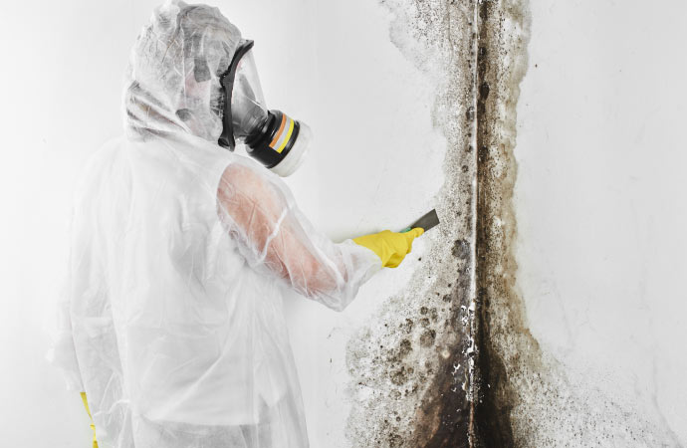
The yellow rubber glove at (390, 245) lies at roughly 1.247 meters from the camera.
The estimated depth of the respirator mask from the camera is 1.028 meters.
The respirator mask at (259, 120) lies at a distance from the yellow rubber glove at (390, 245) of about 0.393 meters.
